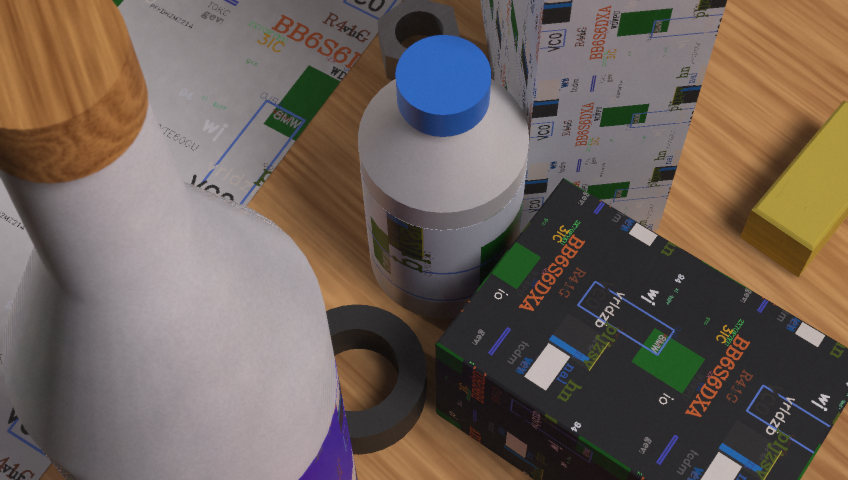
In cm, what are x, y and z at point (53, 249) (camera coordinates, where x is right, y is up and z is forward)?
(-6.8, -0.2, 25.2)

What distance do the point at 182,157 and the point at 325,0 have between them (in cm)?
9.7

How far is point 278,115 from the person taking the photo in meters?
0.568

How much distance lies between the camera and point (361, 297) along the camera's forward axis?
1.737 feet

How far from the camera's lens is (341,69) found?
1.895 feet

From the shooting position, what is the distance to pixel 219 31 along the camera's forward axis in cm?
58.7

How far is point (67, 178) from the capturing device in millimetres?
226

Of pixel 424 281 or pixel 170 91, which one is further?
pixel 170 91

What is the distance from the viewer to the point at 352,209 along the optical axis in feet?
1.795

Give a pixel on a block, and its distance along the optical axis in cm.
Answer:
(805,199), 51.8 cm

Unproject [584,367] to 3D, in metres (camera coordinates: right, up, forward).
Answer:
(0.052, -0.041, 0.442)

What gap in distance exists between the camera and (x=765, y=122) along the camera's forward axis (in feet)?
1.848

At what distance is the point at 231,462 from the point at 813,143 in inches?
12.17

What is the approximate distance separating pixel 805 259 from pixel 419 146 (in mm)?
169

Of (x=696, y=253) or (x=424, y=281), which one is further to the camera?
(x=696, y=253)

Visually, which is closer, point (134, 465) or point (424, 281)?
point (134, 465)

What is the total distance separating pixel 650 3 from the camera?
0.405 meters

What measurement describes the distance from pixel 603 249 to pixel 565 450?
2.70 inches
